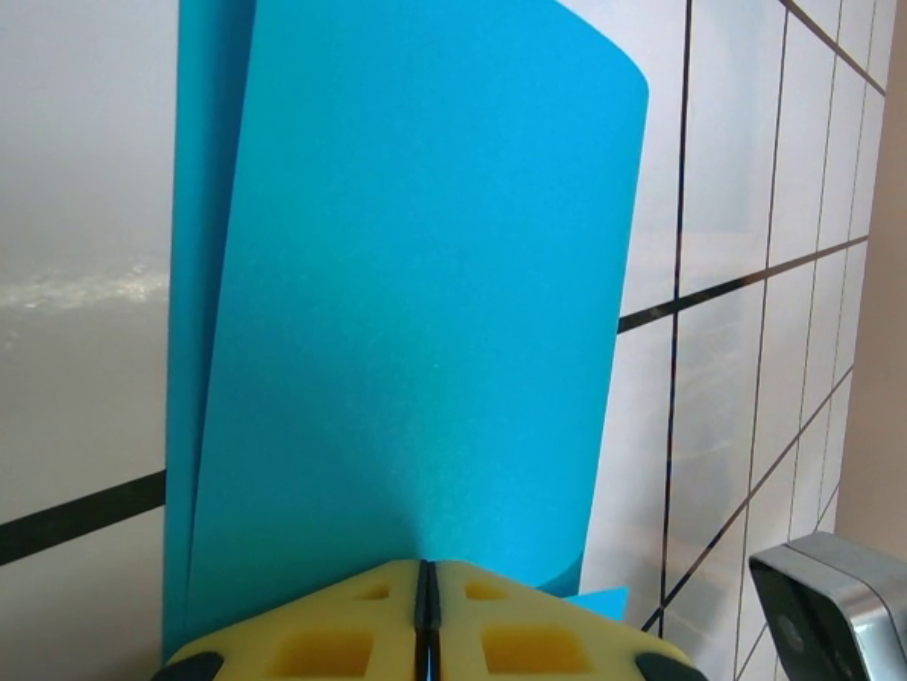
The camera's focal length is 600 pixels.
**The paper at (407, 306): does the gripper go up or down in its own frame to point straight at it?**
Go up.

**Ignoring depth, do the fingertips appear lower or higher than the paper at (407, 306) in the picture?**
The fingertips are lower in the picture.

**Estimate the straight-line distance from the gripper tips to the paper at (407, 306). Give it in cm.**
That's about 4.4cm.

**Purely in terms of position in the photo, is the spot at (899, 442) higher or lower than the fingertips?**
The spot at (899, 442) is higher in the photo.

